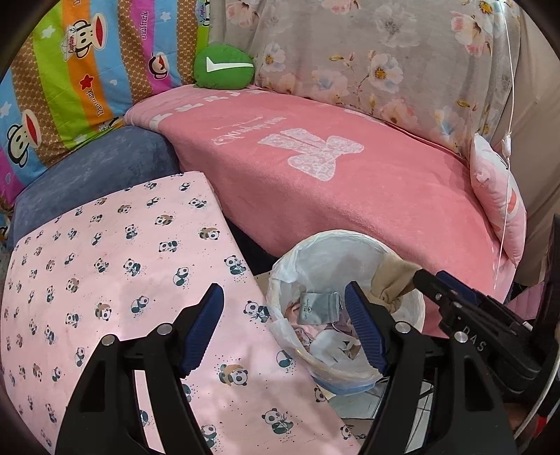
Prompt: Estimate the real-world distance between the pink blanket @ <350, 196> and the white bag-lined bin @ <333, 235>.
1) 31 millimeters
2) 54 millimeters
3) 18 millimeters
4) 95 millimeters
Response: 4

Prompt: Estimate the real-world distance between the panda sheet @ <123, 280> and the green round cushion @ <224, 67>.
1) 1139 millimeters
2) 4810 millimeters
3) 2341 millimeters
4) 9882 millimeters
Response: 1

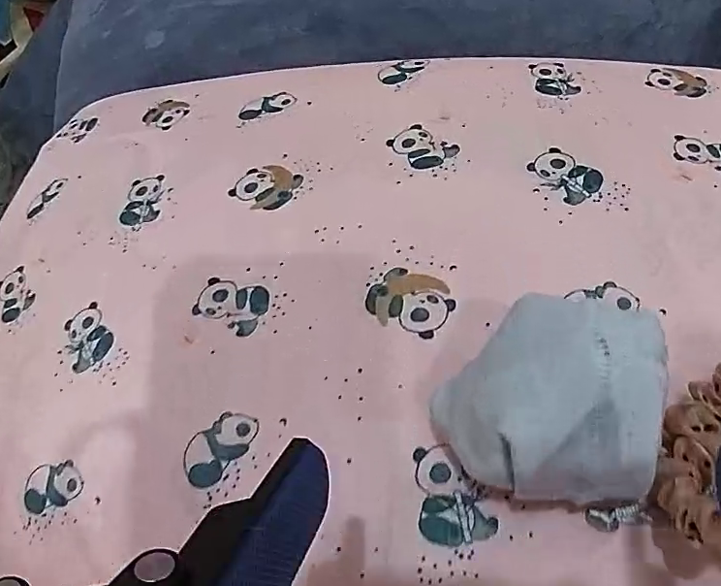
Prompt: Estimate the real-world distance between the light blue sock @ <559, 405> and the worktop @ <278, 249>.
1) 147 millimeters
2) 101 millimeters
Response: 1

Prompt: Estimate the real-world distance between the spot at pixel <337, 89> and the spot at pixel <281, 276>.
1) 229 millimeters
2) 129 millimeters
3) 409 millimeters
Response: 2

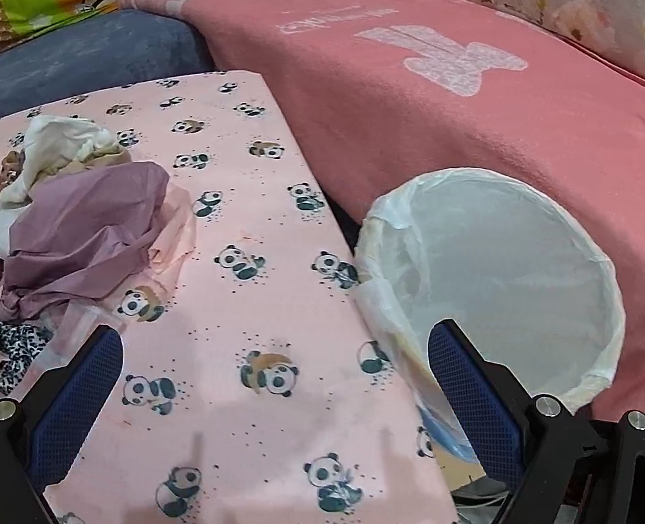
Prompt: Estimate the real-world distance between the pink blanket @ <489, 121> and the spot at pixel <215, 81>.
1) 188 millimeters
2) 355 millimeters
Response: 2

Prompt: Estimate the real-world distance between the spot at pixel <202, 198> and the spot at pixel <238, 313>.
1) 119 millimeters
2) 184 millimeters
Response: 1

